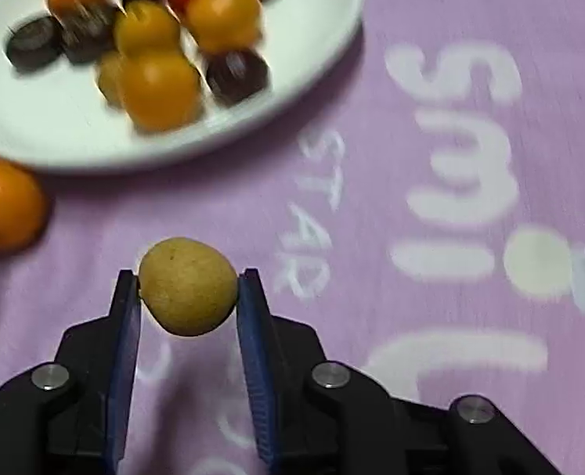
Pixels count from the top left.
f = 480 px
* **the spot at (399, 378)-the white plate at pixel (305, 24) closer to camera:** The spot at (399, 378)
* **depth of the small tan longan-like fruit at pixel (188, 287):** 11 cm
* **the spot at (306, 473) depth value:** 7 cm
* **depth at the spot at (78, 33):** 24 cm
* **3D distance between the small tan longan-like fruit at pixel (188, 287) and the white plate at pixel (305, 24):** 19 cm
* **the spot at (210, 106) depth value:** 22 cm
